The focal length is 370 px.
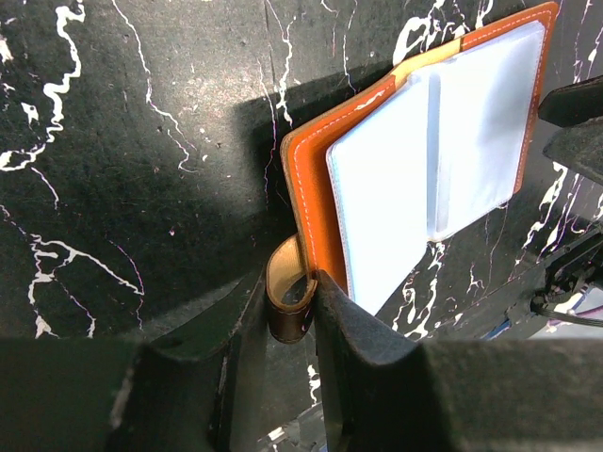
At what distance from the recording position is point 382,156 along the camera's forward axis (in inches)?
5.26

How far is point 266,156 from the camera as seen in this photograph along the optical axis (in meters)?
0.14

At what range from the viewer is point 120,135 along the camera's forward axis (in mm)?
107

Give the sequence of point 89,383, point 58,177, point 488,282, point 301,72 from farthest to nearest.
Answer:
1. point 488,282
2. point 301,72
3. point 58,177
4. point 89,383

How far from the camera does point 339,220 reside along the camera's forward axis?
12.9cm

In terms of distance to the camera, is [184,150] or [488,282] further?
[488,282]

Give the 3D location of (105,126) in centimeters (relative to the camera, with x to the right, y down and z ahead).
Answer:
(-5.4, -2.9, 10.4)

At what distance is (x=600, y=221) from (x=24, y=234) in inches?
17.95

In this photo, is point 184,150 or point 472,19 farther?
point 472,19

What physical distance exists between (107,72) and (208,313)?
0.07m

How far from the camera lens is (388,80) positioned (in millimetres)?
133

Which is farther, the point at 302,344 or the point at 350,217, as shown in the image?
the point at 302,344

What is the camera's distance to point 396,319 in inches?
9.52

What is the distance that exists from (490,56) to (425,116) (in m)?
0.04

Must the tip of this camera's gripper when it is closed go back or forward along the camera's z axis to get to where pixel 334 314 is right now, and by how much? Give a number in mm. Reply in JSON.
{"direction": "back", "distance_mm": 55}

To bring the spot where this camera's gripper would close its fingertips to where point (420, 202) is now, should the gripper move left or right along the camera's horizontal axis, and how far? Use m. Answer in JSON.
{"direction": "right", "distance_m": 0.062}

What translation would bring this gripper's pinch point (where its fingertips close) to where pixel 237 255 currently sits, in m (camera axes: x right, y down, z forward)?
(-0.021, -0.008, 0.001)

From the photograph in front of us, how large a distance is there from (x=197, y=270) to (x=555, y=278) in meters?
0.36

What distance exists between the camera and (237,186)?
13.5 centimetres

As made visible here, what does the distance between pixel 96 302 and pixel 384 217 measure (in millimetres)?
112

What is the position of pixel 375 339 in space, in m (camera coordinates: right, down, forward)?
(0.017, 0.023, 0.077)

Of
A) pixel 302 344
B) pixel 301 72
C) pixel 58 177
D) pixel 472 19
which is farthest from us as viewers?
pixel 302 344

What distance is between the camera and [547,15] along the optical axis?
166mm

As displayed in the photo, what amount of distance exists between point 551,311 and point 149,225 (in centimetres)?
42.5

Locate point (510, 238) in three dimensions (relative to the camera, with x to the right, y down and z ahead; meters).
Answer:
(0.160, 0.008, 0.272)

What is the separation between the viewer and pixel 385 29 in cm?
13.5

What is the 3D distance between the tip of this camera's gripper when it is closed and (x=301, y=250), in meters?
0.01
